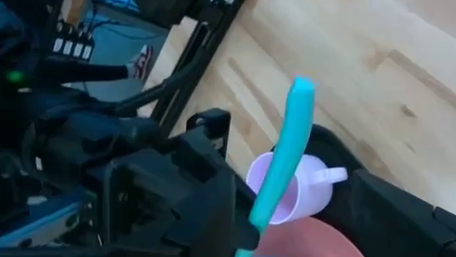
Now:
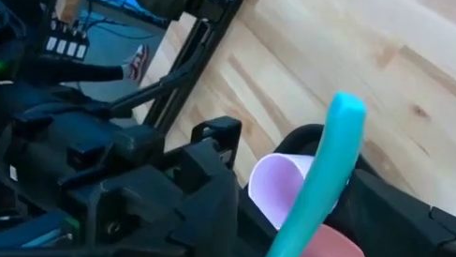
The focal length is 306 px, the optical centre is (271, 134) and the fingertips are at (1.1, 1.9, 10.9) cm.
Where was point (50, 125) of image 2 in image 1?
[65, 122]
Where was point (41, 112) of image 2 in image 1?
[58, 112]
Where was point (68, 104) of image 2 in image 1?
[79, 105]
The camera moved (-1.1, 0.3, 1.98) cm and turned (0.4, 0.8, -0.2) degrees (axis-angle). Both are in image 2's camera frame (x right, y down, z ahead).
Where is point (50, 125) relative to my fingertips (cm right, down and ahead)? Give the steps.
In image 1: (65, 122)
Lens distortion: small
Without the rotation = (65, 122) rotated by (-0.4, -0.8, 0.2) degrees = (59, 123)
Shift in x = 59 - 50 = 9 px, too small to triangulate
Depth by eye ≈ 15.6 cm
Right of the camera = (x - centre x) × depth / focal length = (50 - 271) × 15.6 / 306 = -11.3 cm
Down from the camera = (y - centre y) × depth / focal length = (125 - 134) × 15.6 / 306 = -0.5 cm
From the fingertips = (right, down, depth) - fingertips = (-11.3, -0.5, 15.6) - (1.1, 1.9, 10.9) = (-12.4, -2.4, 4.7) cm
Is that point where the fingertips would close? no
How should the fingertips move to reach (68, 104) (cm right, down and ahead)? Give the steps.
In image 1: (79, 105)
Lens distortion: small
Without the rotation = (79, 105) rotated by (-0.4, -0.8, 0.2) degrees = (73, 106)
Shift in x = 73 - 68 = 5 px, too small to triangulate
Depth by eye ≈ 17.6 cm
Right of the camera = (x - centre x) × depth / focal length = (68 - 271) × 17.6 / 306 = -11.7 cm
Down from the camera = (y - centre y) × depth / focal length = (104 - 134) × 17.6 / 306 = -1.7 cm
From the fingertips = (right, down, depth) - fingertips = (-11.7, -1.7, 17.6) - (1.1, 1.9, 10.9) = (-12.8, -3.6, 6.7) cm
Is that point where the fingertips would close? no
